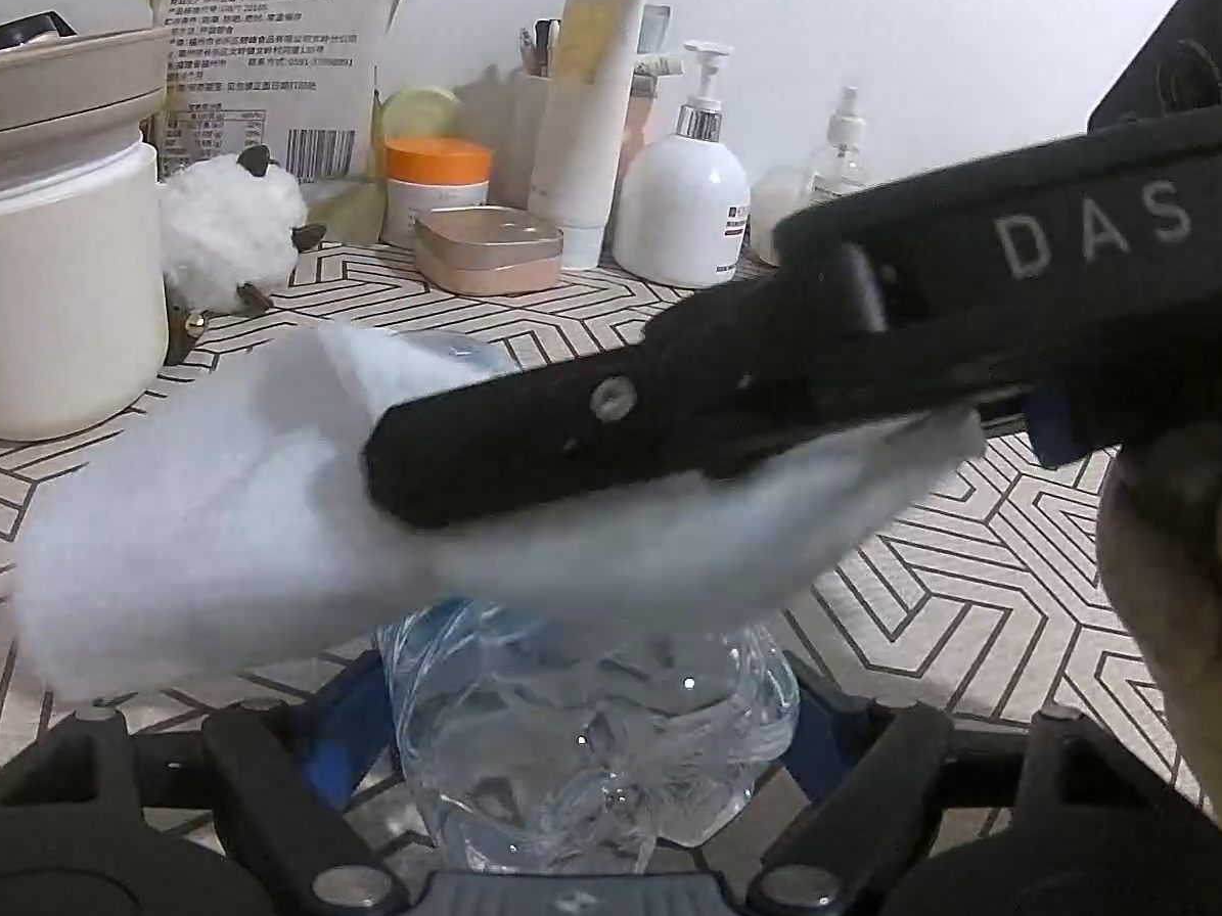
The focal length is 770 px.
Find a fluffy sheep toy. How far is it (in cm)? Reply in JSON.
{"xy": [232, 230], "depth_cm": 29.3}
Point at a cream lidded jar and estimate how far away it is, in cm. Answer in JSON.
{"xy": [43, 266], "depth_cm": 18.6}
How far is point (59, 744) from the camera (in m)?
0.08
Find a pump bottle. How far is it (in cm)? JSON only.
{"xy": [682, 204], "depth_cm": 40.2}
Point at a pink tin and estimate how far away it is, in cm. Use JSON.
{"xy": [490, 250], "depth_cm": 36.0}
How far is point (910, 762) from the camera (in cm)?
8.2
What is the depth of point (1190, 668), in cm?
8.7
